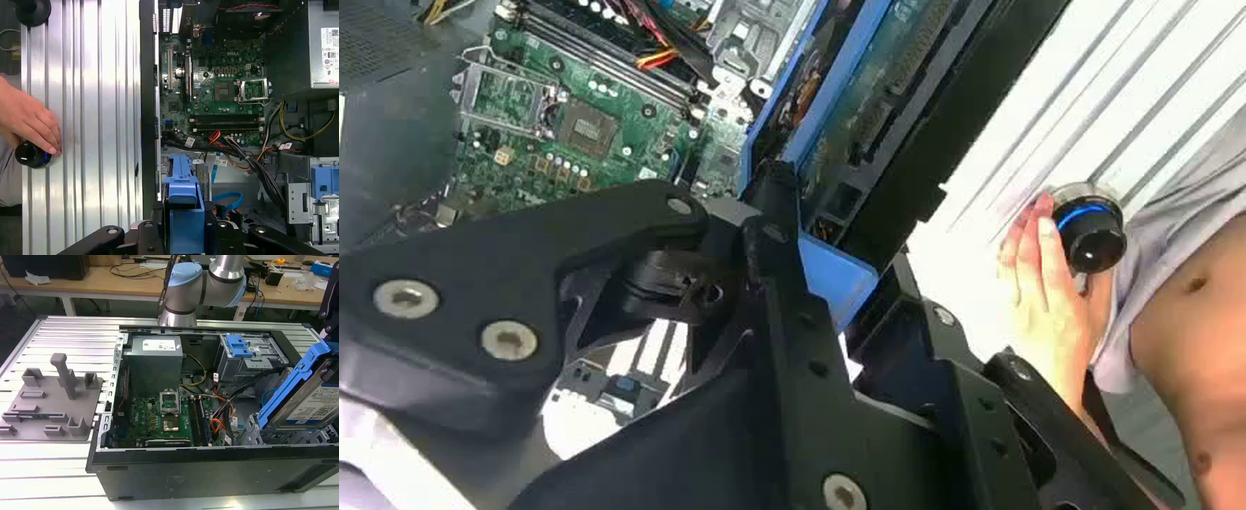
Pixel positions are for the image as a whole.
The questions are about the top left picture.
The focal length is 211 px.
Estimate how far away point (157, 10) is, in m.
0.354
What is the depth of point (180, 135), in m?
0.453
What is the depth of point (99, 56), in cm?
47.2
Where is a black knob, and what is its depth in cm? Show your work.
Pixel: (31, 155)
Edge pixels: (26, 166), (38, 146)
Apparent size = √((38 − 26)² + (166 − 146)²) = 23 px
Actual size ≈ 4.5 cm
Distance from the camera = focal length × actual size / apparent size = 211 × 4.5 / 23 = 41.3 cm
